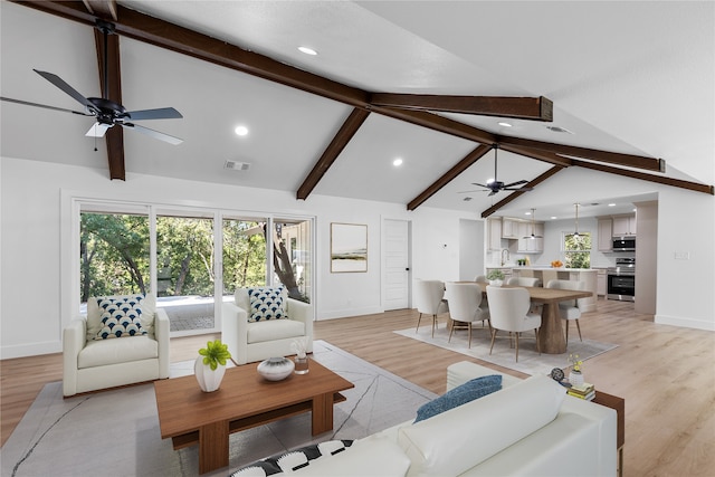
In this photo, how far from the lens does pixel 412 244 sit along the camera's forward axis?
306 inches

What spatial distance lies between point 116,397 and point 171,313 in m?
2.43

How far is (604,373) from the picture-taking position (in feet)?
11.8

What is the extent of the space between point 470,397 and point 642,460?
1.66 metres

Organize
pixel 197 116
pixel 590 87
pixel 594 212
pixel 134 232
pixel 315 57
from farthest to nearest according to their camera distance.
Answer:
pixel 594 212, pixel 134 232, pixel 197 116, pixel 315 57, pixel 590 87

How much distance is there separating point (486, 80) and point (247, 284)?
15.1 feet

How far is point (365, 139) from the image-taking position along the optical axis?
5.17 metres

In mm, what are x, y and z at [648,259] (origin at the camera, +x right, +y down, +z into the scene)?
(5854, 427, 7027)

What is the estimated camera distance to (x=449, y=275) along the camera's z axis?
27.8 feet

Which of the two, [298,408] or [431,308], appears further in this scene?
[431,308]

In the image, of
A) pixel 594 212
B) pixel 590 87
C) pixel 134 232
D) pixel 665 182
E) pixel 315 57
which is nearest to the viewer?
pixel 590 87

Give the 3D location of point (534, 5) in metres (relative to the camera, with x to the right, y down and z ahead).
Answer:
(0.73, -0.96, 1.44)

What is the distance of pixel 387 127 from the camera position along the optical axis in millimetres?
4996

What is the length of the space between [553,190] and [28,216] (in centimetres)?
895

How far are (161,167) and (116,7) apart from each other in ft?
8.01

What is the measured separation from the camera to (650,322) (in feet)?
20.4

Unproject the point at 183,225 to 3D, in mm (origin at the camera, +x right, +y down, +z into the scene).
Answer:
(-2640, -204, 5309)

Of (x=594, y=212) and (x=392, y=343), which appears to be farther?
(x=594, y=212)

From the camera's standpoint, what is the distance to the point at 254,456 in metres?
2.20

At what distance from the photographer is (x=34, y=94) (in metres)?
3.42

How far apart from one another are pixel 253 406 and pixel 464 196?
268 inches

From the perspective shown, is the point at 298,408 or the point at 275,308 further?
the point at 275,308

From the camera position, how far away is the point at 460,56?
1946 millimetres
